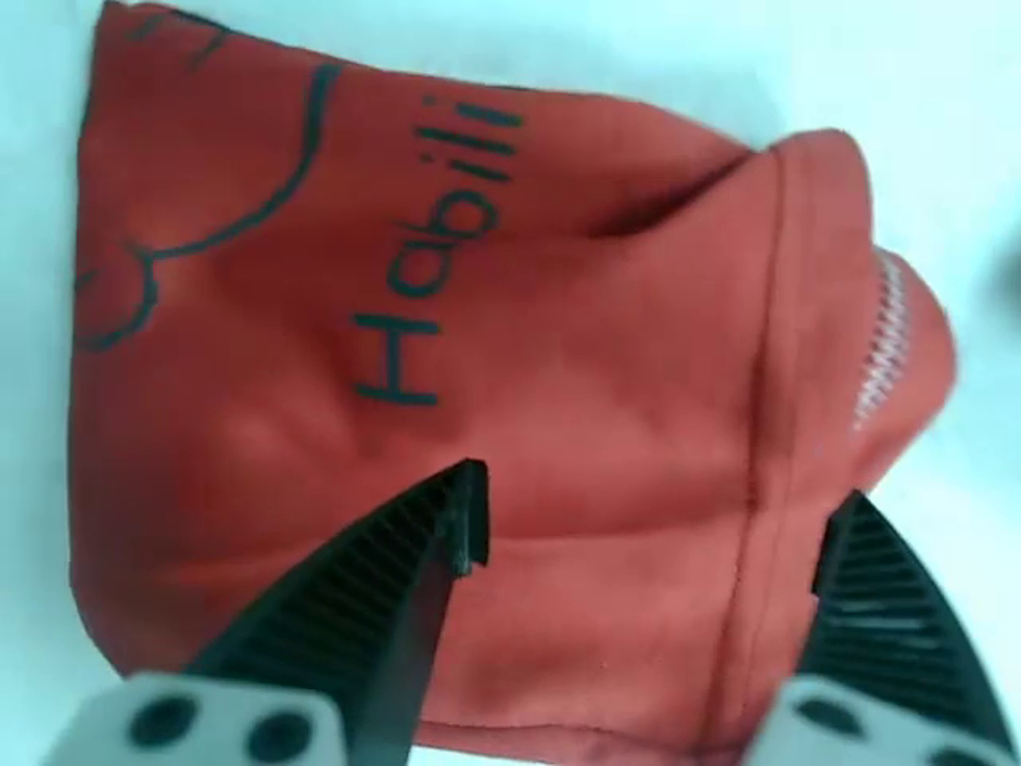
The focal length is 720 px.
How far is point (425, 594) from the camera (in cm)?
10.4
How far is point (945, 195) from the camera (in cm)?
15.3
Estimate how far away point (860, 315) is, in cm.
15.0
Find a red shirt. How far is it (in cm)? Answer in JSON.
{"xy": [559, 319], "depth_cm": 15.5}
